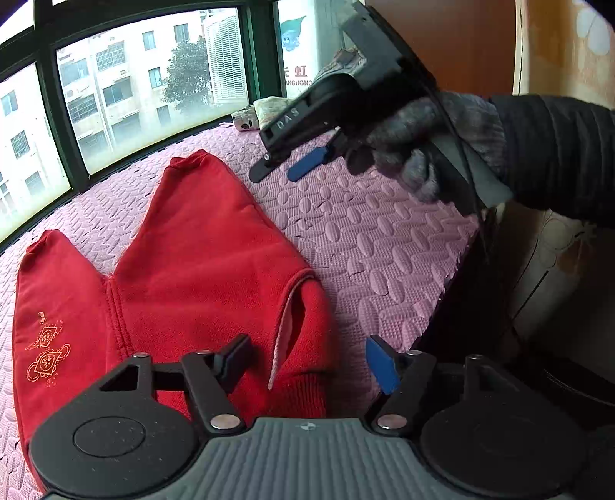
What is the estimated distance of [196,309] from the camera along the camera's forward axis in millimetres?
197

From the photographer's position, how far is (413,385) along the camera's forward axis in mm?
78

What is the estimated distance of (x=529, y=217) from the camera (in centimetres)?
28.8

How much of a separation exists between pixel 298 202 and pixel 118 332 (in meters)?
0.24

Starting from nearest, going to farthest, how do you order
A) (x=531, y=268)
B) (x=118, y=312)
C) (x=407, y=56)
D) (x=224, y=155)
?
(x=407, y=56) → (x=118, y=312) → (x=531, y=268) → (x=224, y=155)

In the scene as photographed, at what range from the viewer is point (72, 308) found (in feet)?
0.72

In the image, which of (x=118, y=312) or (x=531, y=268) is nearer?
(x=118, y=312)

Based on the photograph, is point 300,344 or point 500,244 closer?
point 300,344

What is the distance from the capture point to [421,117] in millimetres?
166

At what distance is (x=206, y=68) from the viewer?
65.6 centimetres

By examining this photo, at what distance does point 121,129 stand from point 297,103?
66.6cm

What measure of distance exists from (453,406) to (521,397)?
2.3 cm

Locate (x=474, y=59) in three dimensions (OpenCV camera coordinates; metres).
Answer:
(0.277, -0.357, 0.321)

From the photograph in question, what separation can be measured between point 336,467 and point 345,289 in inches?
7.11

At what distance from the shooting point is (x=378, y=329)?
19.3 centimetres

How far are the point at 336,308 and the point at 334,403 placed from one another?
0.07 meters

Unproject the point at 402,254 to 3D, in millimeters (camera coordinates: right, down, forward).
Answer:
(83, -15, 246)

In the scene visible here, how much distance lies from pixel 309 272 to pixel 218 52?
0.85 meters

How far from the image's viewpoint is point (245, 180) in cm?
40.0

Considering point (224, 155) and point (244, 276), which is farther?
point (224, 155)

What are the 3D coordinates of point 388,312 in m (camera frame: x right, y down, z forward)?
(0.057, 0.030, 0.202)

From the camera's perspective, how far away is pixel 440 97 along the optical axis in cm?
15.9

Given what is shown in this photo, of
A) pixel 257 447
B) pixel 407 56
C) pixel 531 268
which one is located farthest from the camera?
pixel 531 268
